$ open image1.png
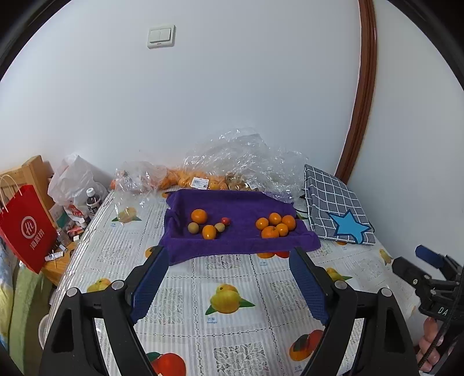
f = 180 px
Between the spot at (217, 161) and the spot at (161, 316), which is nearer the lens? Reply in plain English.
The spot at (161, 316) is the nearer one.
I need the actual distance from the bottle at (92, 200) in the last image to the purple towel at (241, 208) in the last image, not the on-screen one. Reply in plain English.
Close to 19.6 inches.
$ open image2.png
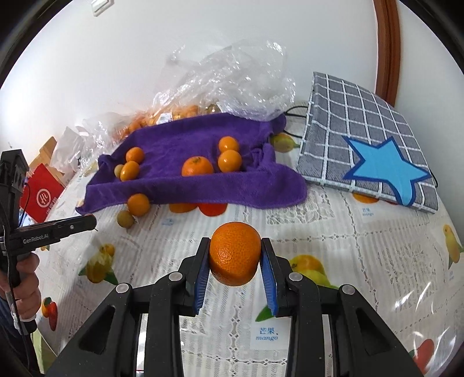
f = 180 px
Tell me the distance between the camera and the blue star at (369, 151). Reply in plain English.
Somewhere near 8.5 inches.
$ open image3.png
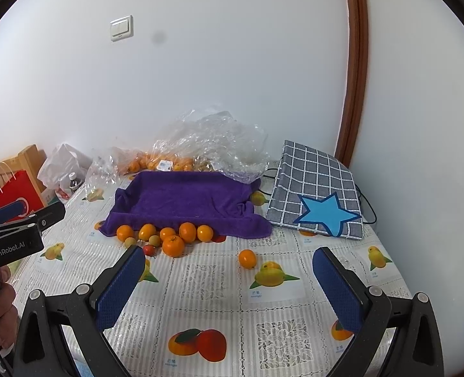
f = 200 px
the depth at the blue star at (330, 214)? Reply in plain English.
That's 16.9 inches.
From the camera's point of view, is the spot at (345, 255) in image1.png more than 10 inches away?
Yes
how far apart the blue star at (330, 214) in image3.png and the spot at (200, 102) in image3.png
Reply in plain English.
It comes to 20.7 inches.
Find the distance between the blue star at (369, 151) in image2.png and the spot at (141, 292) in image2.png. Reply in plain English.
They're about 12.4 inches apart.
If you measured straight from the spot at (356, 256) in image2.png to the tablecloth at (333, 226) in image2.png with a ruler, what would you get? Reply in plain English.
About 1.7 inches apart.
